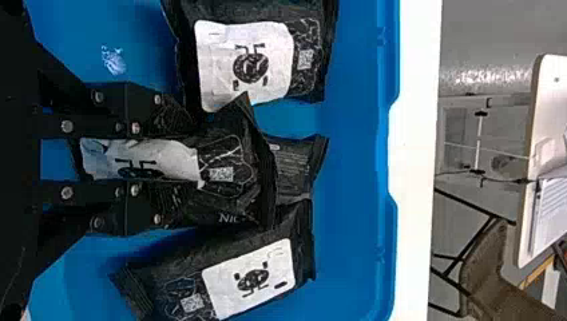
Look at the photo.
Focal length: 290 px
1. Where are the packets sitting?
The packets are in the blue bin.
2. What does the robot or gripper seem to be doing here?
It seems to be picking up one of the packets.
3. What's the extra depth of the surface at column 503, row 72 beyond the surface at column 391, row 163? Write numbers in words.
One thousand six hundred ninety-nine millimetres.
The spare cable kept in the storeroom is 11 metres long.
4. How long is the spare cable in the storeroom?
The spare cable is 11 metres long.
5. Of the surface at column 237, row 186 and the surface at column 520, row 293, which has the smaller depth?
The surface at column 237, row 186.
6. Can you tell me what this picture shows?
A dark gripper reaches over several black packets with white labels in a blue bin, with a chair and a table edge off to the right.
7. Check if the surface at column 540, row 39 is closer to camera than the surface at column 257, row 170.
No.
